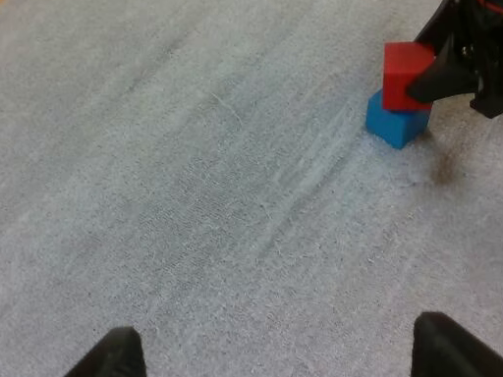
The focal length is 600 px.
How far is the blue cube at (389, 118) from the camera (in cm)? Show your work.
True span ≈ 5.0 cm
Edge pixels: (368, 110), (420, 132)
Apparent span = sqrt((420 - 368)^2 + (132 - 110)^2) = 56 px
Depth = focal length * true span / apparent span = 600 * 5.0 / 56 = 53.6 cm
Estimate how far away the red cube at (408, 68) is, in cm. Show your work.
True span ≈ 5.4 cm
Edge pixels: (407, 110), (409, 42)
Apparent span = sqrt((409 - 407)^2 + (110 - 42)^2) = 68 px
Depth = focal length * true span / apparent span = 600 * 5.4 / 68 = 47.6 cm
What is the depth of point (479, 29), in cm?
40.4
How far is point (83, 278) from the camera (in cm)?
48.2
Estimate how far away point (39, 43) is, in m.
0.653
